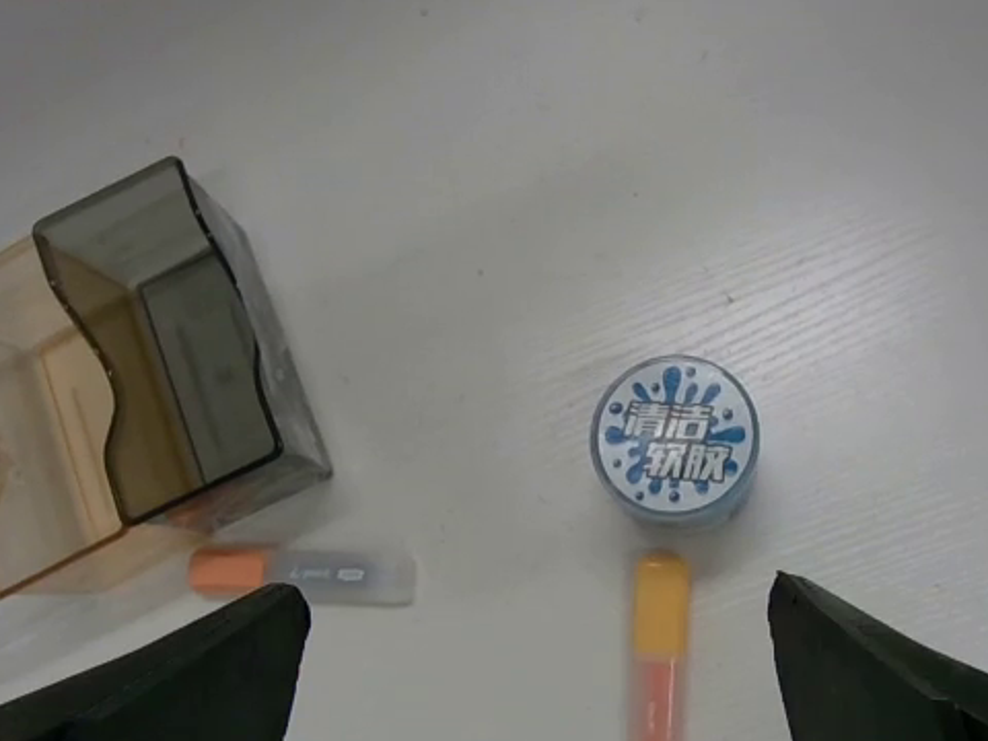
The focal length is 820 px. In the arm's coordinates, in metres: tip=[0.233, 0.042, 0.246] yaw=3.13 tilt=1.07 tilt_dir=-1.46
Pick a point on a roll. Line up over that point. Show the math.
Roll: at (674, 439)
Going straight down, the gripper lands at: (664, 624)
Offset right in the image ≈ 0.012 m
Offset up in the image ≈ 0.067 m
Image right, in the arm's axes = (cos(yaw), sin(yaw)) = (cos(3.13), sin(3.13)) = (-1.000, 0.012)
Image up, in the arm's axes = (-sin(yaw), cos(yaw)) = (-0.012, -1.000)
Move = offset right × image right + offset up × image up = 0.012 × (-1.000, 0.012) + 0.067 × (-0.012, -1.000) = (-0.013, -0.067) m
Target = tip + move = (0.233, 0.042) + (-0.013, -0.067) = (0.220, -0.025) m
Distance to move = √((-0.013)² + (-0.067)²) = 0.068 m
Lined up to begin with (within 0.02 m)? 0.068 ≥ 0.02, so no
